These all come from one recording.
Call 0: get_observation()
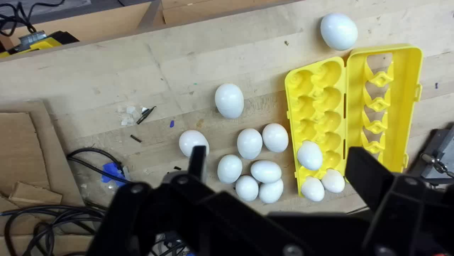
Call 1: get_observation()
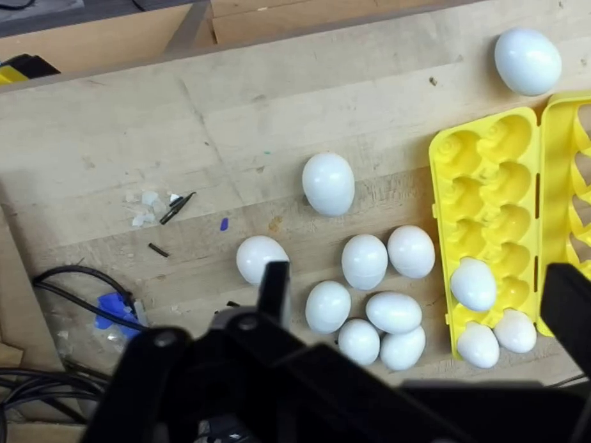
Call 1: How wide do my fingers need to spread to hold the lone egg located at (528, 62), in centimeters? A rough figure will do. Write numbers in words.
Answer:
Five centimetres.
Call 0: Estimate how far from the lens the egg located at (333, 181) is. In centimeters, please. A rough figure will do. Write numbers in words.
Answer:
Fifty-three centimetres.
